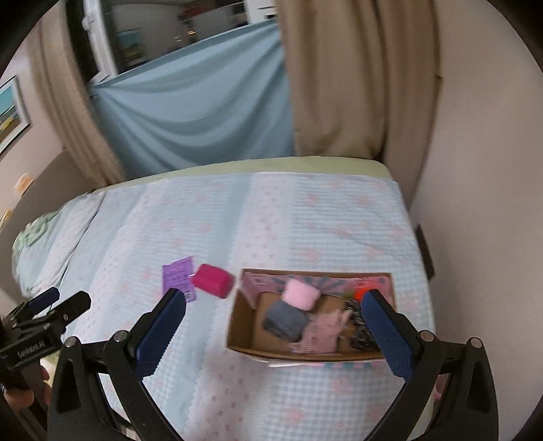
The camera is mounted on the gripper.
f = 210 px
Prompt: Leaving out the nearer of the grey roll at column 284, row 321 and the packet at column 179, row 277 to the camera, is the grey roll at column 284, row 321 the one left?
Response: No

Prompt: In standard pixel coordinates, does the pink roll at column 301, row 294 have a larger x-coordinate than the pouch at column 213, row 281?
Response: Yes

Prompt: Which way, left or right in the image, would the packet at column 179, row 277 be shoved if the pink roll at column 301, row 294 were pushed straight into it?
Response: Left

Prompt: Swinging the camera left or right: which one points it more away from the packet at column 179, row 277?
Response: Right

